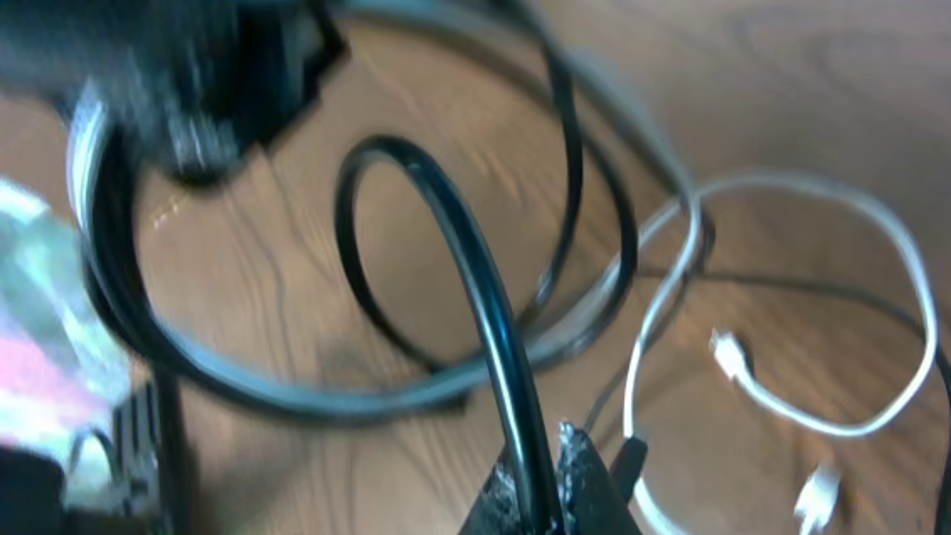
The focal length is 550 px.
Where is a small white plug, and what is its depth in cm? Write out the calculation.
Pixel: (817, 502)
Edges: (807, 522), (834, 468)
Size in the image = √((834 - 807)² + (522 - 468)²) = 60 px
Actual size ≈ 3.0 cm
Depth = focal length · actual size / size in the image = 550 · 3.0 / 60 = 27.5 cm
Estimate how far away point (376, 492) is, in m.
0.39
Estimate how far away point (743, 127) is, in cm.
41.2
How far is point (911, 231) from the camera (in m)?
0.32
